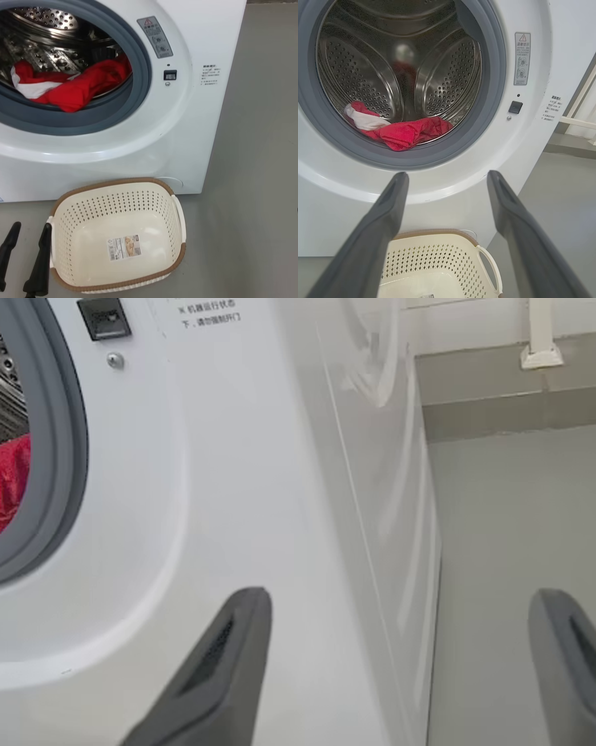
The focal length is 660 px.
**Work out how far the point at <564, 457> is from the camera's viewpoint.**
106.4 centimetres

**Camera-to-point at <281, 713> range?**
47.7 centimetres

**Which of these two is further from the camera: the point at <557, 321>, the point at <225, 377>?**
The point at <557, 321>

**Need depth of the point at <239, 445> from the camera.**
35.9 centimetres

